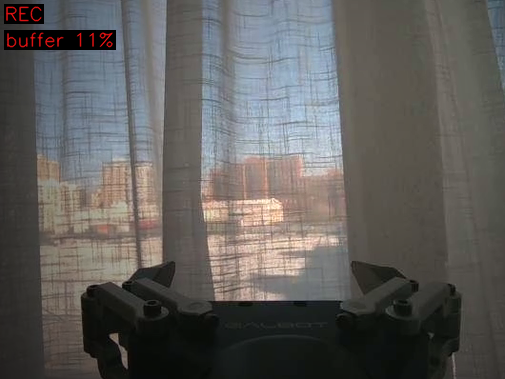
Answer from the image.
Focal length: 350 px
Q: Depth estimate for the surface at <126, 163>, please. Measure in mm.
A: 609 mm.
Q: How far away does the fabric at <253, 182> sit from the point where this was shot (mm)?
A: 547 mm.
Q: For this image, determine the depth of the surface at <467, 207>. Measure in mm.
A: 516 mm.
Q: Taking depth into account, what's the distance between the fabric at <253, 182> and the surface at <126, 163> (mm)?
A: 240 mm.
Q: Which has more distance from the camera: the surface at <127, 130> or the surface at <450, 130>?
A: The surface at <127, 130>.
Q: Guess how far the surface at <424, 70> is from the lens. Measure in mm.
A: 528 mm.
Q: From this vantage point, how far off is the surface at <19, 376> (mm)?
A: 567 mm.
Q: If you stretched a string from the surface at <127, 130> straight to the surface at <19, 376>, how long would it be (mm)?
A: 450 mm.
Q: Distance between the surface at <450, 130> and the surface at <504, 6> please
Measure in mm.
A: 238 mm.
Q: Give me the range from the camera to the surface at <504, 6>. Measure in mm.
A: 562 mm.
